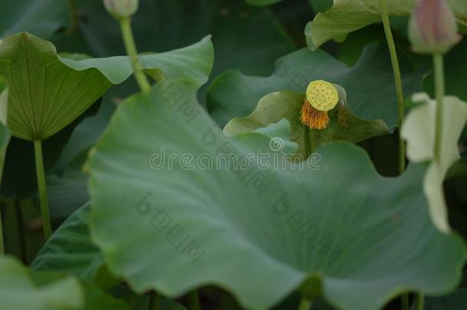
the lotus seed pod at pixel 318,104 major axis length ... 6 centimeters
depth reading for the yellow seed pod at pixel 322,95 ... 146 centimeters
gripper opening for the yellow seed pod at pixel 322,95 ... 4 centimeters
gripper opening for the lotus seed pod at pixel 318,104 ... 4 centimeters
